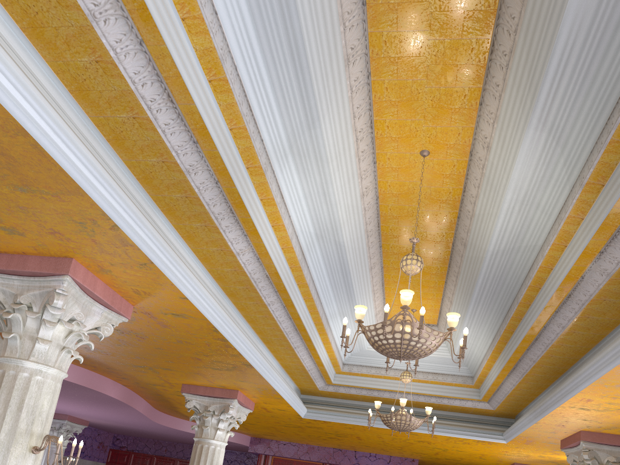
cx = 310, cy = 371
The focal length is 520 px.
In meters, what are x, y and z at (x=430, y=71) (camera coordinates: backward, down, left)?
(-4.05, -2.35, -0.94)

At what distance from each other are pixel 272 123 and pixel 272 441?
12.2 m

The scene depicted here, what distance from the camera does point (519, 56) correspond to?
3.52 metres

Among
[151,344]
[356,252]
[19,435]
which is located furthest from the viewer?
[151,344]

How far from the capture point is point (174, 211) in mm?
4473

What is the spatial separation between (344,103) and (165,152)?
1.51 meters

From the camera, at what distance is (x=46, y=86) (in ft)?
10.3

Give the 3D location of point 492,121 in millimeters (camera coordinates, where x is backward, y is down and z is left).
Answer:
(-4221, -2039, -1486)

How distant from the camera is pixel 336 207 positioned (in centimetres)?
521

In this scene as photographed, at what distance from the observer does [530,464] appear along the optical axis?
12236 millimetres

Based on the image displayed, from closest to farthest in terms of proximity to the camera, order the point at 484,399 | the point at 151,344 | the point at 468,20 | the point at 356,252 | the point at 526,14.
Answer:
the point at 526,14 → the point at 468,20 → the point at 356,252 → the point at 151,344 → the point at 484,399

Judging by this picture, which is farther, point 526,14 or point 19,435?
point 19,435

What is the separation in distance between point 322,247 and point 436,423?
212 inches

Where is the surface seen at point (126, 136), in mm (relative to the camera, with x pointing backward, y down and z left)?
(-3590, -1629, 1268)

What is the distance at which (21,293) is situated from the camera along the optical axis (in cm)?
455

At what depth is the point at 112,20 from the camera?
108 inches

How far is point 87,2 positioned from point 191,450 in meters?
16.6

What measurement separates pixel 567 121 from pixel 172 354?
5.30 meters

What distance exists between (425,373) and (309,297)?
3.90m

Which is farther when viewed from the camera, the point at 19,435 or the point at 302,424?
the point at 302,424

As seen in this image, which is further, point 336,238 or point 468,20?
point 336,238

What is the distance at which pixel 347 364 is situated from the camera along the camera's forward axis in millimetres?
10050

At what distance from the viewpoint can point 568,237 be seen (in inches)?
176
